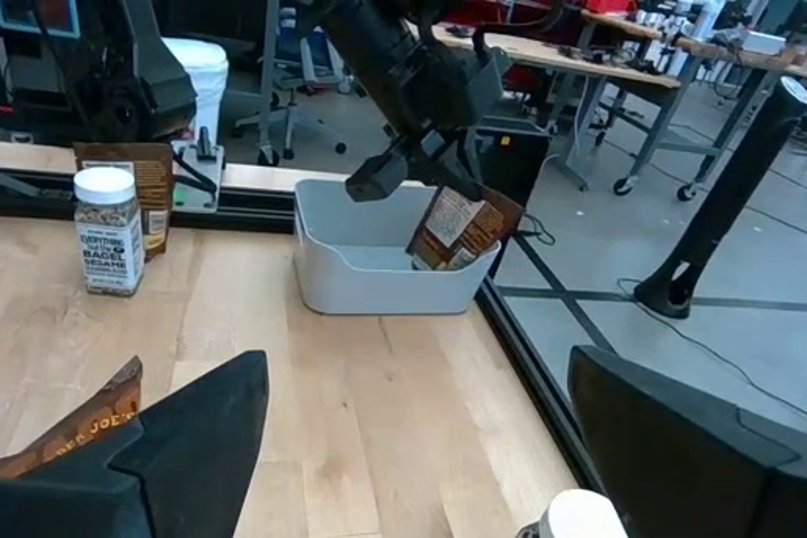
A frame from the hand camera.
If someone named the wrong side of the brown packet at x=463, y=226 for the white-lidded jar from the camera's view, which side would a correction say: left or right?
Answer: left
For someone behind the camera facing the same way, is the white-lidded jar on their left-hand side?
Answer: yes
